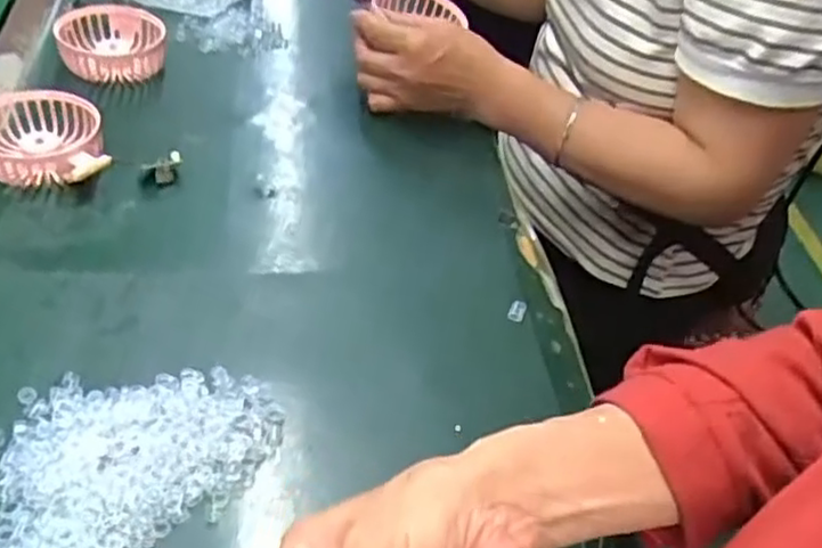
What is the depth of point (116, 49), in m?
0.655
